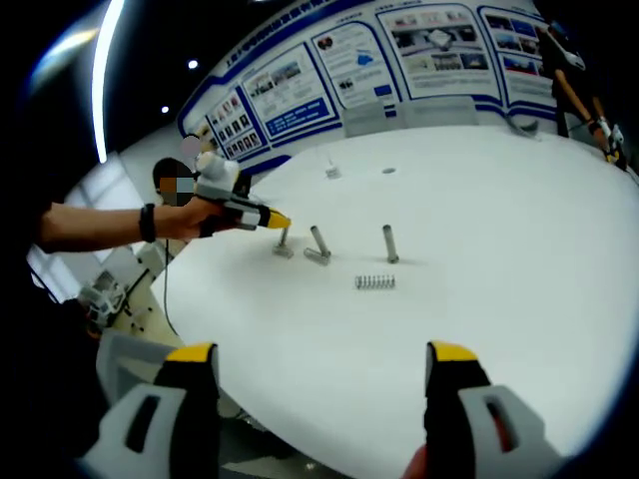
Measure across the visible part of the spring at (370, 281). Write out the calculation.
Real size ≈ 5.3 cm
Edges: (354, 281), (394, 281)
Size in the image = 394 − 354 = 40 px
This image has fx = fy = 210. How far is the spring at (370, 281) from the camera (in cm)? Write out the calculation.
Distance = focal length × real size ÷ size in the image = 210 × 5.3 ÷ 40 = 27.8 cm
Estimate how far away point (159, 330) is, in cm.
164.3
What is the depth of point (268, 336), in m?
0.261
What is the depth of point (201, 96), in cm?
249.5
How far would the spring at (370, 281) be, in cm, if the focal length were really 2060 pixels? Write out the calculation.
Distance = focal length × real size ÷ size in the image = 2060 × 5.3 ÷ 40 = 272.9 cm
